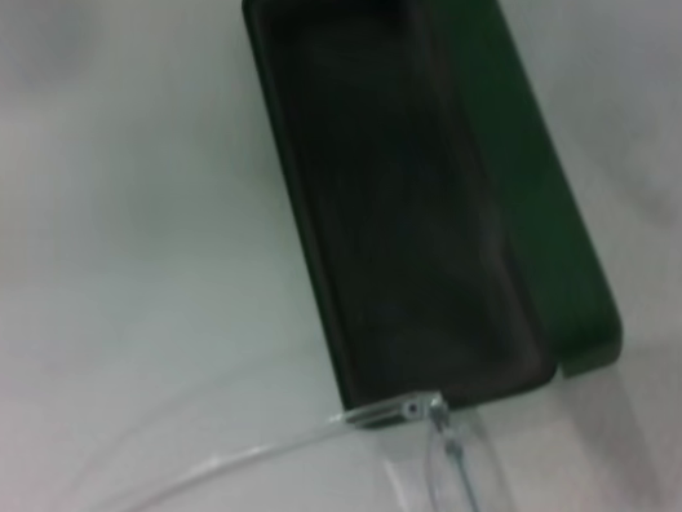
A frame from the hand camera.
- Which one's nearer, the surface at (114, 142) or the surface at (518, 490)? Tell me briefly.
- the surface at (518, 490)
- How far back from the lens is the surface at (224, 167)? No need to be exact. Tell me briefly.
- It's roughly 27 cm from the lens.
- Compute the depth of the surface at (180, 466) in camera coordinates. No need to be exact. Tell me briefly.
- Depth: 24 cm.
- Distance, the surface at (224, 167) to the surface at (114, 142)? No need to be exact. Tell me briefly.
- Around 4 cm.
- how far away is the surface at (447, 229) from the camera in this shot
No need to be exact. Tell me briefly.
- I'd estimate 25 cm.
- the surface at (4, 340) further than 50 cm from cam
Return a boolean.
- false
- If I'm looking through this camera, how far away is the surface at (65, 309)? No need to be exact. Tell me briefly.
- Approximately 26 cm.
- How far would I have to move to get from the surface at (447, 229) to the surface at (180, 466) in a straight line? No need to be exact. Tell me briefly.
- They're about 11 cm apart.
